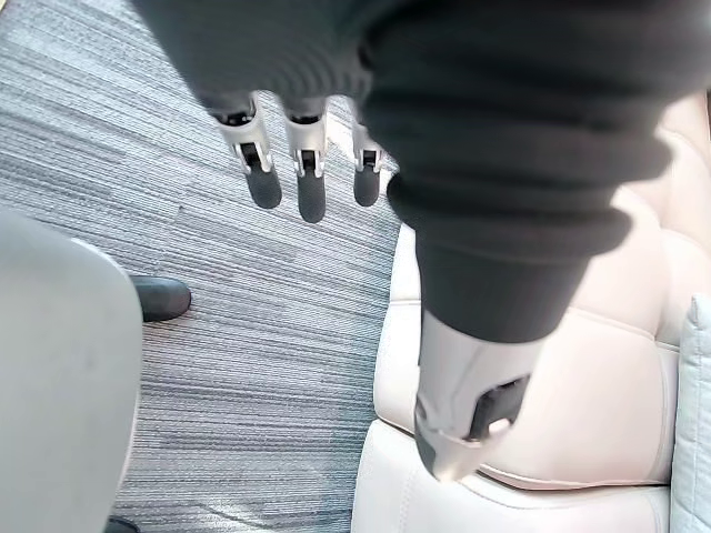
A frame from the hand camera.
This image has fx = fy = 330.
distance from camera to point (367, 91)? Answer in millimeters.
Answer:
The camera sees point (367, 91) at a depth of 62 mm.
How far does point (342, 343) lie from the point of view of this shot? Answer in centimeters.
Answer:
Point (342, 343) appears at a camera distance of 64.9 cm.
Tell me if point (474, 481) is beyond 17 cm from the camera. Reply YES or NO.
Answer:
YES
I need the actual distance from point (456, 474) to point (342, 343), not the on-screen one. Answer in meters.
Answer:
distance from point (456, 474) to point (342, 343) is roughly 0.560 m
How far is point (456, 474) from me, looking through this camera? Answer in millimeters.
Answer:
Point (456, 474) appears at a camera distance of 99 mm.
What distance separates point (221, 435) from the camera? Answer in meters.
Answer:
The camera sees point (221, 435) at a depth of 0.530 m.
